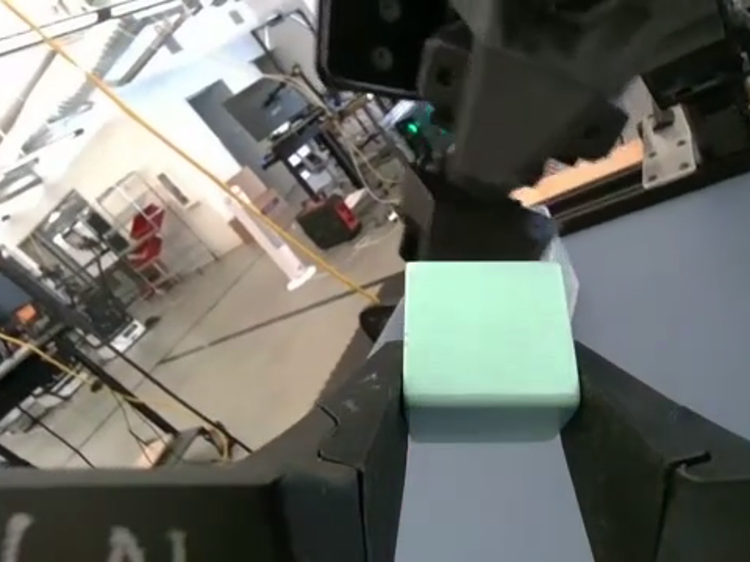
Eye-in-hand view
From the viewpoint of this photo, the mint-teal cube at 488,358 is 90 mm away.
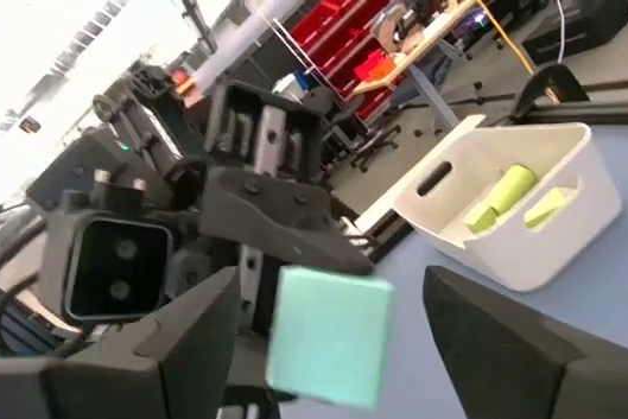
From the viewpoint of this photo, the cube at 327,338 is 98 mm away.
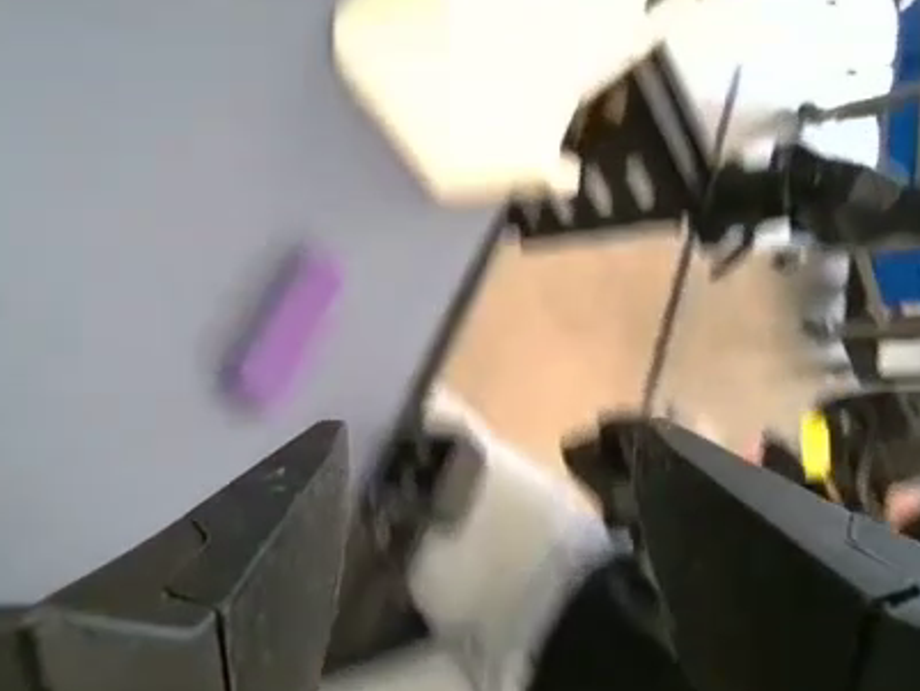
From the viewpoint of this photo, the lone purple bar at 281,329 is 325 mm away.
